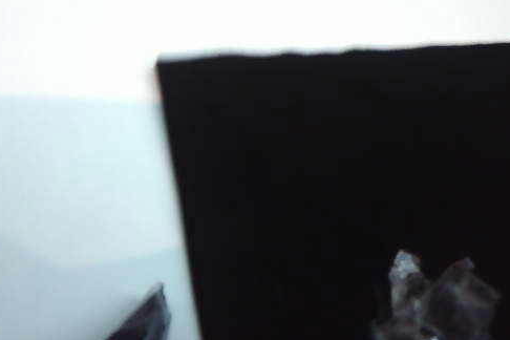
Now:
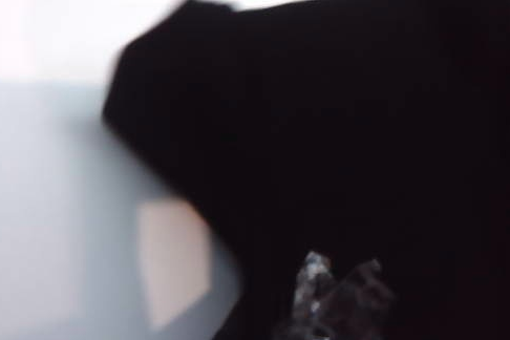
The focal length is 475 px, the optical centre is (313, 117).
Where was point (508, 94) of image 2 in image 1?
out of view
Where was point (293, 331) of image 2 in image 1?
on the gripper
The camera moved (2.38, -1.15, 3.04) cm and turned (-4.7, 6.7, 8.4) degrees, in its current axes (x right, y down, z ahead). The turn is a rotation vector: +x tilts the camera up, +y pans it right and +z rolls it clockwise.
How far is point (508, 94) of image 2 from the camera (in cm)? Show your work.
Same point in image 1: out of view, so can't triangulate
Estimated depth ≈ 19.7 cm
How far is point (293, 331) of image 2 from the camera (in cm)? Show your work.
Same point in image 1: it moves with the camera, so can't triangulate
Estimated depth ≈ 8.3 cm
